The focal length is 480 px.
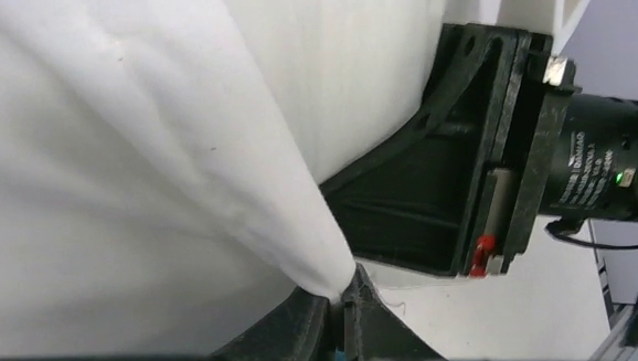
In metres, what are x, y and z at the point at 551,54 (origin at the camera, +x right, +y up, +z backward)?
(0.084, 0.046, -0.170)

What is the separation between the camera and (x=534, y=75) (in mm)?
173

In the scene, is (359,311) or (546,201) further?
(546,201)

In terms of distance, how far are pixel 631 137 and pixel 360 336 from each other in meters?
0.169

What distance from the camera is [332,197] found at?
0.206m

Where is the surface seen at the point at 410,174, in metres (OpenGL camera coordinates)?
(0.039, 0.002, -0.201)

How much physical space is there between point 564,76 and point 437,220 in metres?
0.075

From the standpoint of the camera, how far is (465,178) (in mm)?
196

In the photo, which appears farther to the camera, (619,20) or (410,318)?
(619,20)

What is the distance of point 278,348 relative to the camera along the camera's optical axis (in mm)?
80

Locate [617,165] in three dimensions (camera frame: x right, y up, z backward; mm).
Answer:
(125, 7, -190)

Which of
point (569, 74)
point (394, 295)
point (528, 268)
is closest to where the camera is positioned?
point (569, 74)

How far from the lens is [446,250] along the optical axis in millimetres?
205

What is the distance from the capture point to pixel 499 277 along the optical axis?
0.501m

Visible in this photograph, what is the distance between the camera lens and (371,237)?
21.0 cm

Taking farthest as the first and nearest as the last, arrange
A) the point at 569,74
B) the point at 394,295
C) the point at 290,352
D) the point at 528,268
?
1. the point at 528,268
2. the point at 394,295
3. the point at 569,74
4. the point at 290,352

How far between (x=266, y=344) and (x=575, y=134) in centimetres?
16.5

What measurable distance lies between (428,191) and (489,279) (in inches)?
13.20

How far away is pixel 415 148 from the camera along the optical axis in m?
0.197

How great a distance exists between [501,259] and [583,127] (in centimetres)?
6.4

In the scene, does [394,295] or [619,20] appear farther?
[619,20]

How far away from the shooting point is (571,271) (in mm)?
582
